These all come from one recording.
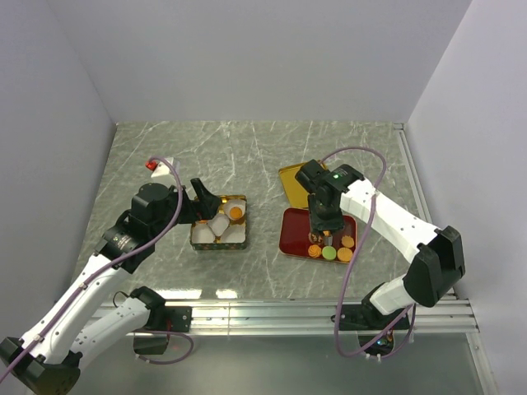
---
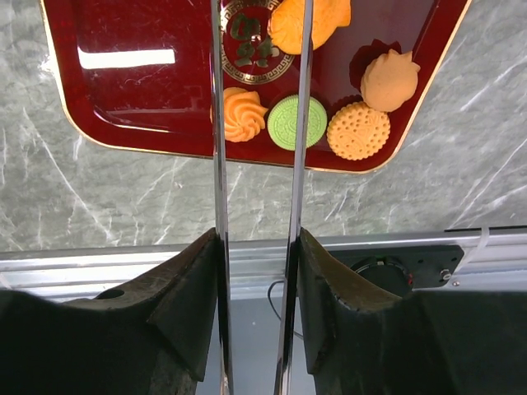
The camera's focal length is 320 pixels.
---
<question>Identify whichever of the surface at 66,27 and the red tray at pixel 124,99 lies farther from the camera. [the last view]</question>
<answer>the red tray at pixel 124,99</answer>
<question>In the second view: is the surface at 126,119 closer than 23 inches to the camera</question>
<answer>yes</answer>
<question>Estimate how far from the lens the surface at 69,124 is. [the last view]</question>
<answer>9.4 inches</answer>
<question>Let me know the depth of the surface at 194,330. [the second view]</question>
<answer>3.8 inches</answer>
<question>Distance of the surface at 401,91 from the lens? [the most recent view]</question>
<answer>8.8 inches</answer>
